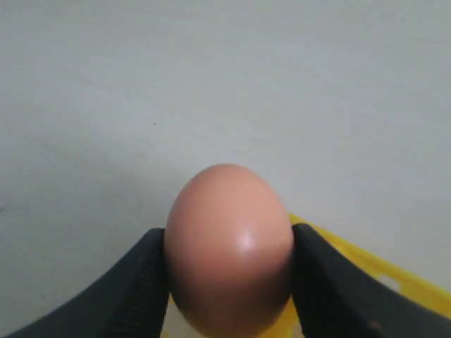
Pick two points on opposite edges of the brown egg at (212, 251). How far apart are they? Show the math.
Real size ≈ 3.8 cm
Edges: (165, 251), (292, 251)
Apparent size = 292 - 165 = 127 px
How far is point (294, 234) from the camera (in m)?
0.11
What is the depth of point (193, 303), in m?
0.10
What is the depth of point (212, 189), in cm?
10.3
